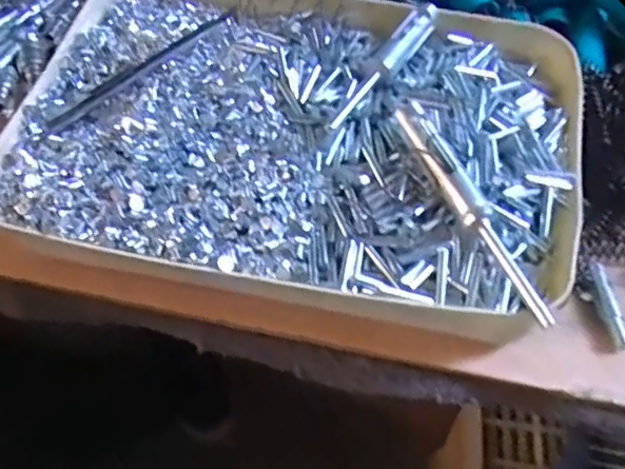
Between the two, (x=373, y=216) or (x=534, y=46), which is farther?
(x=534, y=46)

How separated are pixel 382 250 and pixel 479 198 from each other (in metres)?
0.054

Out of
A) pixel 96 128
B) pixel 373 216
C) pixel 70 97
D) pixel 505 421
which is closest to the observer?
pixel 373 216

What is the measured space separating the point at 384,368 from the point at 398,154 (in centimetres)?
11.7

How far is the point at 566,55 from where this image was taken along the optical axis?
1.247 feet

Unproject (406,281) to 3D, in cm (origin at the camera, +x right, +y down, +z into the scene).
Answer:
(4.5, 2.3, 29.4)

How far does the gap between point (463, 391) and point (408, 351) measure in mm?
35

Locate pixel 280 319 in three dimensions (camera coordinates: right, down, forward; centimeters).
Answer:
(-1.8, 4.8, 33.8)

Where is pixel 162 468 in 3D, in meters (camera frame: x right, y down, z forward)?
(-0.193, 0.301, 0.784)

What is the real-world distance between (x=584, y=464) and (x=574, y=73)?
1.021 ft

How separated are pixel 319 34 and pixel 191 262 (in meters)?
0.194

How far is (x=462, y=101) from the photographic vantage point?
356 mm

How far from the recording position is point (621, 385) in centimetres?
31.4

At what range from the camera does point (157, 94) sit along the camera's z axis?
35.8 cm

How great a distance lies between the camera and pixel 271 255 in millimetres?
305

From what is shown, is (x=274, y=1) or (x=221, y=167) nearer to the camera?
(x=221, y=167)

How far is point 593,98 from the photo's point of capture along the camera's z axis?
1.274ft

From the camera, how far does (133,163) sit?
0.331 metres

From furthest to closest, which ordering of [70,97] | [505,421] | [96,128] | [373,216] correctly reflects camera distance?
[505,421], [70,97], [96,128], [373,216]

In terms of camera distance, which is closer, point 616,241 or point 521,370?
point 521,370

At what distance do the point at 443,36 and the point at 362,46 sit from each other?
0.056m

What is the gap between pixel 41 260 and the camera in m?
0.355

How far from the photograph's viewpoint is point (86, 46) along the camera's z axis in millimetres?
399
